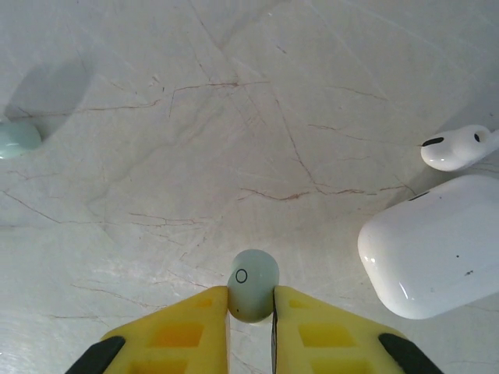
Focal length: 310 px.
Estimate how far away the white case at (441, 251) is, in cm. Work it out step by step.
Physical size ≈ 4.3 cm
Opposite edges: (420, 195), (462, 305)
Apparent size = √((462 - 420)² + (305 - 195)²) = 118 px
Depth = focal length × physical size / apparent size = 310 × 4.3 / 118 = 11.3 cm
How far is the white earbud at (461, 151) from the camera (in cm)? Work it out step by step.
Physical size ≈ 1.4 cm
Opposite edges: (456, 130), (466, 167)
Apparent size = √((466 - 456)² + (167 - 130)²) = 38 px
Depth = focal length × physical size / apparent size = 310 × 1.4 / 38 = 11.4 cm
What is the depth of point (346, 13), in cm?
12.0
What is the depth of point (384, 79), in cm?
12.2
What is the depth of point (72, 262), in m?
0.15
